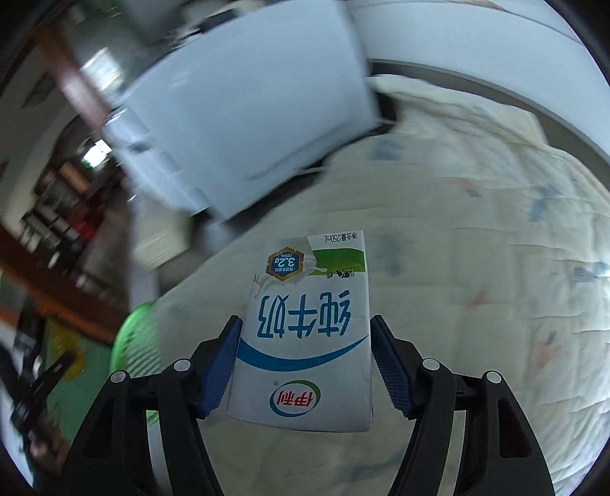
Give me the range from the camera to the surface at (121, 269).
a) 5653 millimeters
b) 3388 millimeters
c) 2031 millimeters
c)
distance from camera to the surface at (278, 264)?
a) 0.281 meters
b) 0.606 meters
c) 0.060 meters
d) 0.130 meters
d)
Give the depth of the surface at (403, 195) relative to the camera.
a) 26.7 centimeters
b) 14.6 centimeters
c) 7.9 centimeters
a)
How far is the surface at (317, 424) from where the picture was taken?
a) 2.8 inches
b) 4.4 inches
a)
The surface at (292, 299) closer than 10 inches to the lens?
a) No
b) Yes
b)
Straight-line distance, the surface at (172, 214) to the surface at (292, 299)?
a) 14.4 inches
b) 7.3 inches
a)
